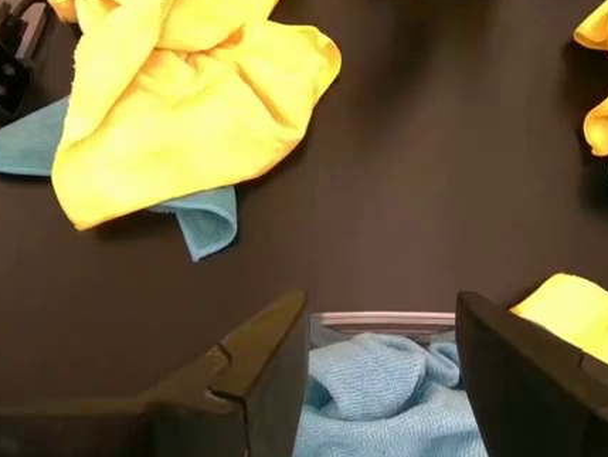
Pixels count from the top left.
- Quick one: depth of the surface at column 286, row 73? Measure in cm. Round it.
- About 36 centimetres from the camera.
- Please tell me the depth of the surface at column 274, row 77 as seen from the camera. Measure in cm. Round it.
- 35 centimetres or so.
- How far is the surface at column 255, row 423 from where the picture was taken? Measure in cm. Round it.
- Looks like 6 centimetres.
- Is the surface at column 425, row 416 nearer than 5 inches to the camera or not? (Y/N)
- N
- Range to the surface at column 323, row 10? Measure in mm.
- 408 millimetres, roughly.
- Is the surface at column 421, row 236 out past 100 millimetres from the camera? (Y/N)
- Y
